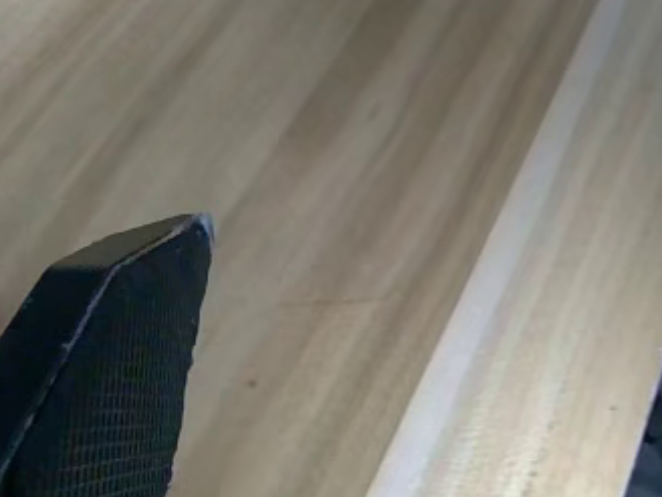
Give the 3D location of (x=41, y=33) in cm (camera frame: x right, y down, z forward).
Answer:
(-7.3, -5.4, 20.2)

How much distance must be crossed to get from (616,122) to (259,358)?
124 millimetres

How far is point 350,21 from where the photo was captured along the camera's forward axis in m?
0.222

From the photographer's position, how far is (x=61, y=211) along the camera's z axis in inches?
7.42

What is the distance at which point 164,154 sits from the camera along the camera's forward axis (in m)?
0.199

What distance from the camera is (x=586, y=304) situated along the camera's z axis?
203 millimetres

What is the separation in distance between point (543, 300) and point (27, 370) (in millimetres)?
156

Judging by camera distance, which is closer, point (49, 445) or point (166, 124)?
point (49, 445)

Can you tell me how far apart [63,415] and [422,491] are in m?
0.130

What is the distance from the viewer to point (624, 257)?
208 millimetres

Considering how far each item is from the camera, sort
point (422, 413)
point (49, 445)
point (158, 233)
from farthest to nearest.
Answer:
point (422, 413)
point (158, 233)
point (49, 445)

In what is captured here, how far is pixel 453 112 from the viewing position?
0.218 m

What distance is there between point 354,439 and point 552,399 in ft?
0.160

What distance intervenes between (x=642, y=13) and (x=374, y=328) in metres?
0.140

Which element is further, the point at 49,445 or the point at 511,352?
the point at 511,352

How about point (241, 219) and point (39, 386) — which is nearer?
point (39, 386)

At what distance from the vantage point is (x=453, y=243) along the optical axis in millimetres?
206

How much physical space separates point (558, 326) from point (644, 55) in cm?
9.7

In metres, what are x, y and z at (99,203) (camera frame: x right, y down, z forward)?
(-0.054, -0.011, 0.191)

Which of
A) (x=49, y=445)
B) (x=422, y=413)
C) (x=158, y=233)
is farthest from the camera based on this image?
(x=422, y=413)

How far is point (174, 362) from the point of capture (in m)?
0.093

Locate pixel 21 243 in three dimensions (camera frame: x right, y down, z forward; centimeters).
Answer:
(-6.8, -0.2, 18.3)

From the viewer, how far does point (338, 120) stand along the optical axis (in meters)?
0.211
